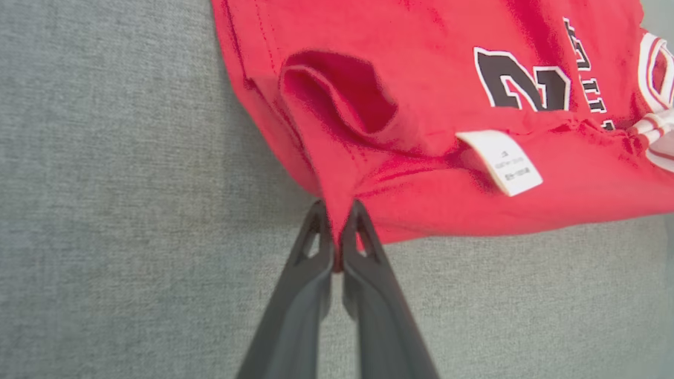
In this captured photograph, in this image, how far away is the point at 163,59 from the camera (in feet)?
0.427

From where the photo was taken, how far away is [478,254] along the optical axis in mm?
203

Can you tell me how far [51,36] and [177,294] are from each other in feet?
0.318

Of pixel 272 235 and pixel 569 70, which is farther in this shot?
pixel 569 70

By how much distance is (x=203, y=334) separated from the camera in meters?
0.132

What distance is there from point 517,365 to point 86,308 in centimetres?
23.0

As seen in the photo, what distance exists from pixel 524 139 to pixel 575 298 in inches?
4.82

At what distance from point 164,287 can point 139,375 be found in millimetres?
31

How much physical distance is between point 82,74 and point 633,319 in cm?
39.7

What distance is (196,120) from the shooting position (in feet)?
0.441

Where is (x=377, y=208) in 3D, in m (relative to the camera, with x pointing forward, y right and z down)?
(0.150, 0.017, 0.008)

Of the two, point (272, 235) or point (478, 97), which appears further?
point (478, 97)

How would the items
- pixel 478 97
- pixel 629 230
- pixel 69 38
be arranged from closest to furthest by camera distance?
1. pixel 69 38
2. pixel 478 97
3. pixel 629 230

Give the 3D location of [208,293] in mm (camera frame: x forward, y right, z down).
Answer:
(134, -48, 39)

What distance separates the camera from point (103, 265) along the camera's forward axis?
0.118 metres

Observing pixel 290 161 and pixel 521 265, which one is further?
pixel 521 265

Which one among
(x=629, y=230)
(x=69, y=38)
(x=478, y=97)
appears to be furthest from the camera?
(x=629, y=230)

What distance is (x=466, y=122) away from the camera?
0.193 metres

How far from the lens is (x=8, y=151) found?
10.7cm

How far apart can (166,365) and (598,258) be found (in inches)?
11.29

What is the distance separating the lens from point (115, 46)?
12.3cm

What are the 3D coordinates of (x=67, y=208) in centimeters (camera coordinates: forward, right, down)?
(11.4, -8.7, 0.6)

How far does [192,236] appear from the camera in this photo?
13.2cm
